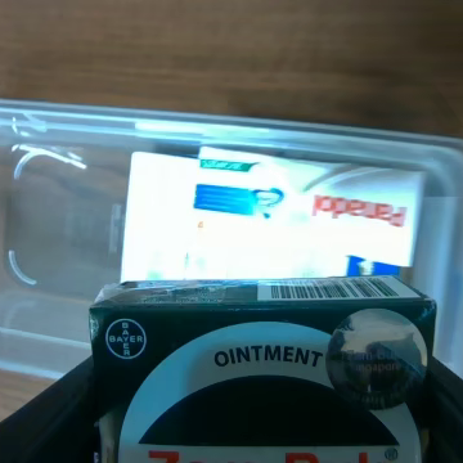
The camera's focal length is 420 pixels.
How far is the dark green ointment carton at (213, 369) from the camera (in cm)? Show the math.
Real span ≈ 5.9 cm
Edge pixels: (95, 369), (426, 369)
Apparent span = 426 - 95 = 331 px
Distance = focal length × real span / apparent span = 420 × 5.9 / 331 = 7.5 cm
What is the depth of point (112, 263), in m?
0.30
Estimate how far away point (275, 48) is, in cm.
27.0
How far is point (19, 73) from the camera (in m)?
0.30
